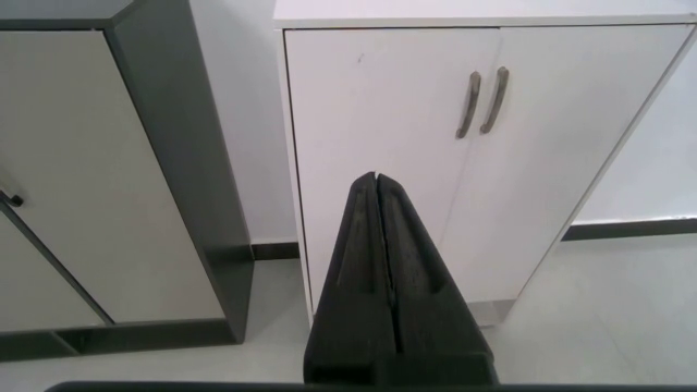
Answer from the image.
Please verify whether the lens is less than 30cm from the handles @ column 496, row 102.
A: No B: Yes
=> A
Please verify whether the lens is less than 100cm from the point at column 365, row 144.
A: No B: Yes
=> B
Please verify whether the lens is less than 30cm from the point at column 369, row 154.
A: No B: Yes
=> A
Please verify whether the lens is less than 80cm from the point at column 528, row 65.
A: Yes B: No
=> A
